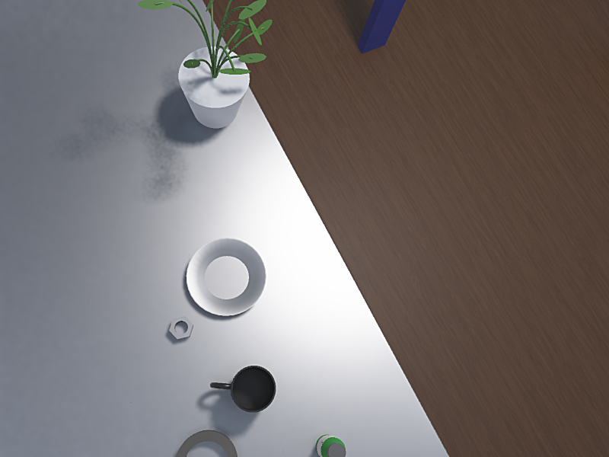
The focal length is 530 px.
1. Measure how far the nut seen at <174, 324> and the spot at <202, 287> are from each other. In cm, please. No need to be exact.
I get 9 centimetres.
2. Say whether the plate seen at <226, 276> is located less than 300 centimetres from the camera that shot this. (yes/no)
Yes
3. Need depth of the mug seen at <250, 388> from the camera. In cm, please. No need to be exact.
I'd say 98 centimetres.
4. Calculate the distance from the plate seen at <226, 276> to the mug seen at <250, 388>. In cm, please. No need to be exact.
Approximately 22 centimetres.
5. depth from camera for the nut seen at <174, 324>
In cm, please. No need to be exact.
That's 98 centimetres.
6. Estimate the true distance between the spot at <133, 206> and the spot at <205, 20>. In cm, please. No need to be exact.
It comes to 47 centimetres.
